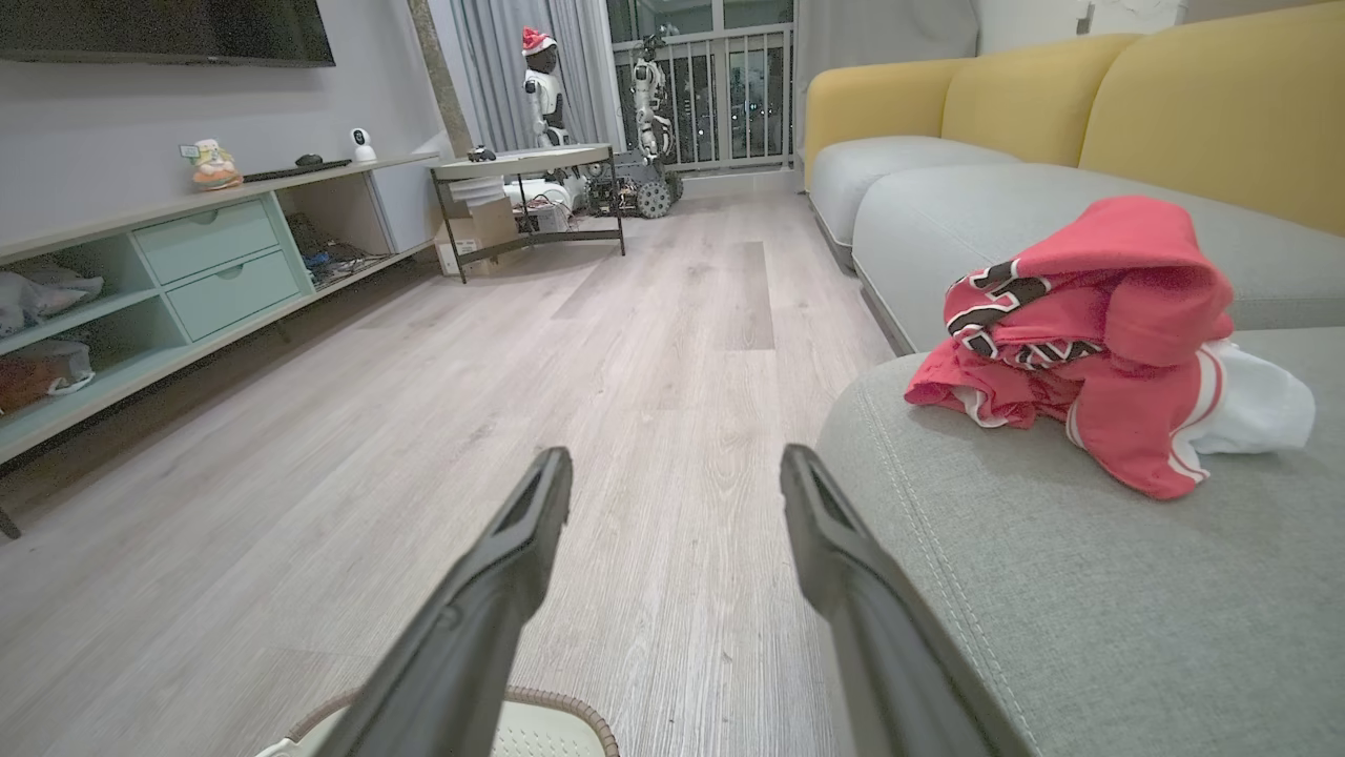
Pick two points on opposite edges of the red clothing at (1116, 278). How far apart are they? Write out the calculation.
Real size ≈ 14.9 cm
Edge pixels: (1061, 420), (1148, 198)
Size in the image = √((1148 − 1061)² + (420 − 198)²) = 238 px
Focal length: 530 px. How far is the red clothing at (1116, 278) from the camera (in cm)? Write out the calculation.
Depth = focal length × real size ÷ size in the image = 530 × 14.9 ÷ 238 = 33.2 cm
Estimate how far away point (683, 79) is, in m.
3.72
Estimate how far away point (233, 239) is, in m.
1.44
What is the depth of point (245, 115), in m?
1.89
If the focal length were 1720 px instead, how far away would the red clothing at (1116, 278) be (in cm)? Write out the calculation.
Depth = focal length × real size ÷ size in the image = 1720 × 14.9 ÷ 238 = 107.7 cm
